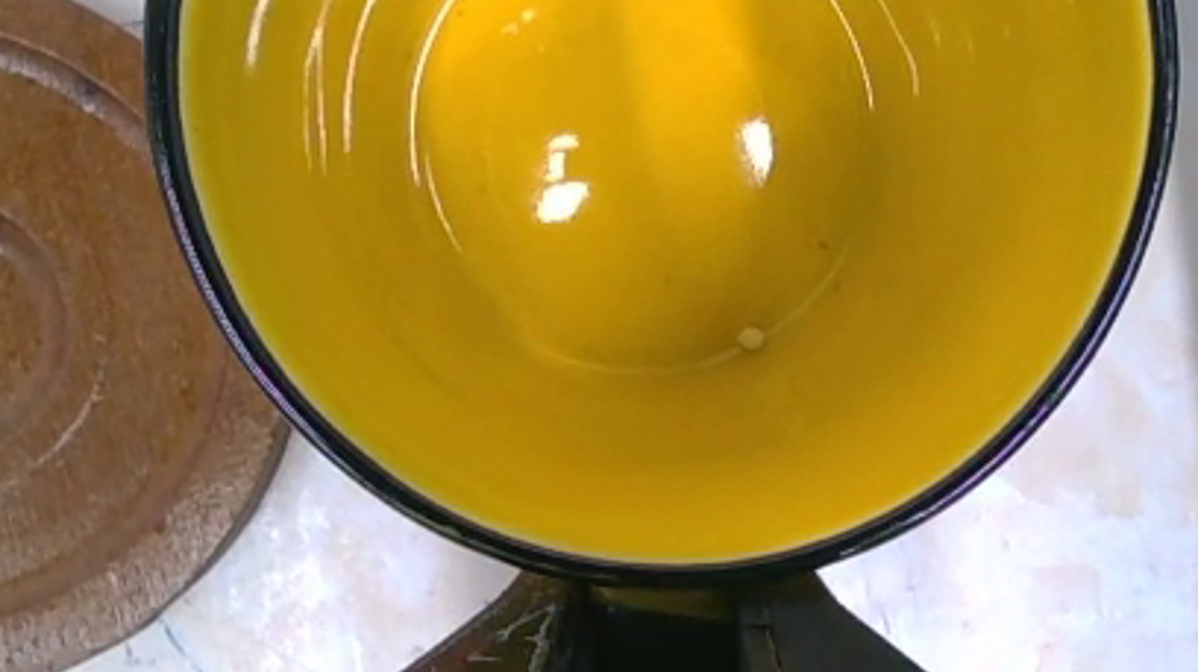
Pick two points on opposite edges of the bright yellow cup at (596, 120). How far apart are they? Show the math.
Actual span ≈ 8.8 cm
Edge pixels: (154, 120), (1170, 120)
Apparent span = 1170 − 154 = 1016 px
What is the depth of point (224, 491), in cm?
17.5
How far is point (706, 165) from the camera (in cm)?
13.6
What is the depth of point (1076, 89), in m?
0.110
